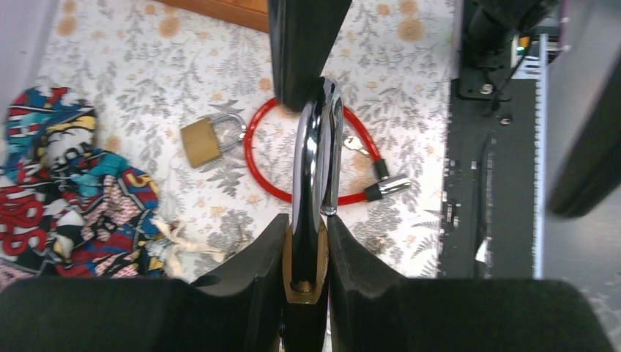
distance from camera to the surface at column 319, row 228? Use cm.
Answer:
9.8 cm
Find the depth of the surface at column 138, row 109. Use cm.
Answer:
51.8 cm
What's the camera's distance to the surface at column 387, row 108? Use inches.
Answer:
18.4 in
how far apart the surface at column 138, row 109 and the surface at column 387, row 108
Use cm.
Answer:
40.4 cm
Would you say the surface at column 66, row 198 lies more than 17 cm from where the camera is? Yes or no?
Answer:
Yes
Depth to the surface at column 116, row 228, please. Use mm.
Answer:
444 mm
